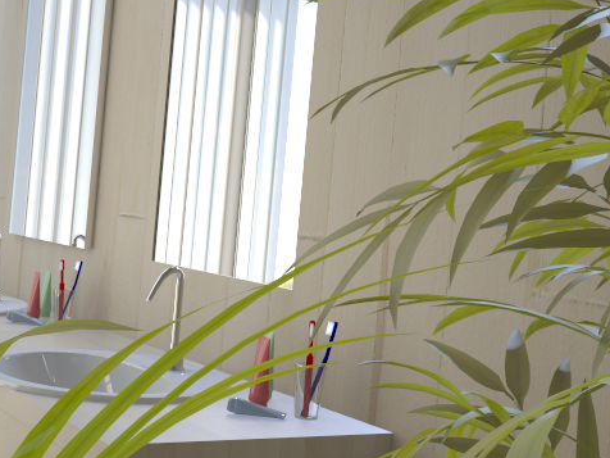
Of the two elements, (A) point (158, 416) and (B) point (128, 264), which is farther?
(B) point (128, 264)

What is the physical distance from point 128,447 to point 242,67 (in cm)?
226

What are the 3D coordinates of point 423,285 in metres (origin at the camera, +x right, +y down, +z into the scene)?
(0.20, 0.10, 1.93)

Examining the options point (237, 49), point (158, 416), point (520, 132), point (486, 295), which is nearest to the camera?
point (520, 132)

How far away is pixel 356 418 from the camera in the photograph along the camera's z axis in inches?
81.2

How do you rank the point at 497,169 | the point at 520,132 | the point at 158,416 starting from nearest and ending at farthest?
the point at 520,132
the point at 497,169
the point at 158,416

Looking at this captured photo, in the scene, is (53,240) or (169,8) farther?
(53,240)

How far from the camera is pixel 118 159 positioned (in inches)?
119

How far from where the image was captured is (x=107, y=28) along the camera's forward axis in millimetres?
3115

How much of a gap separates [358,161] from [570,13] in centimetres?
55

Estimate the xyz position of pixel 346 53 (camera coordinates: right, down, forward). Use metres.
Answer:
(0.08, -0.34, 2.16)

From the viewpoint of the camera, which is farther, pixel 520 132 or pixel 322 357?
pixel 322 357

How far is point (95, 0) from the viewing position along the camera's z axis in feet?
10.4

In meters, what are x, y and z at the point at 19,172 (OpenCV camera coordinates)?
(-0.91, -0.18, 3.61)

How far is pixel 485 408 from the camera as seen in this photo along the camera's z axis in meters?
0.88

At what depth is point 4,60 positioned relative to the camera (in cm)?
389

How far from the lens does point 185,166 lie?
2706mm

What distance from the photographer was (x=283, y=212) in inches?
91.4

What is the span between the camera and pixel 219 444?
178 centimetres

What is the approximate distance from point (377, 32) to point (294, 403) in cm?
72

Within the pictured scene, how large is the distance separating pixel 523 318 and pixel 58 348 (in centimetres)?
127

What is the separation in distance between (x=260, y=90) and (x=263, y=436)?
865 millimetres

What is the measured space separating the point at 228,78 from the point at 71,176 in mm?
870
